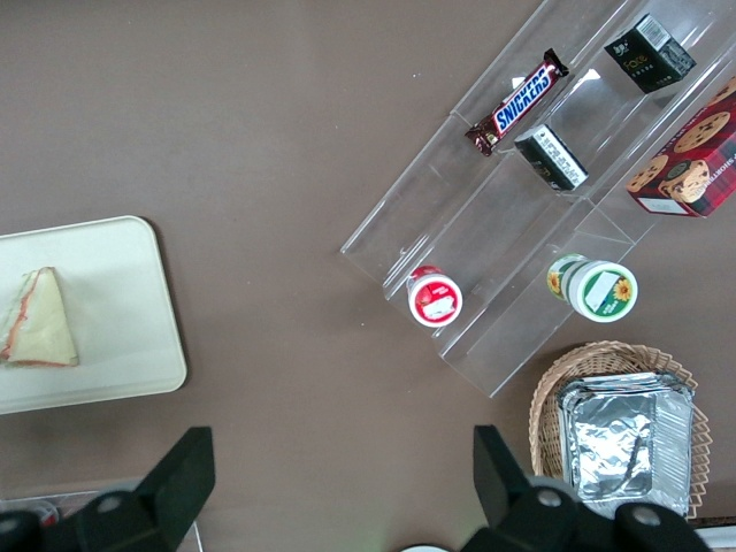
pixel 549,385 depth (from camera) ... 592 mm.
pixel 513,201 depth from viewpoint ... 589 mm.
range to pixel 530,224 ... 595 mm.
camera depth of pixel 277,160 ... 583 mm.
Euclidean distance pixel 530,224 to pixel 373,360 ... 278 mm.
camera depth of pixel 352,444 ... 651 mm.
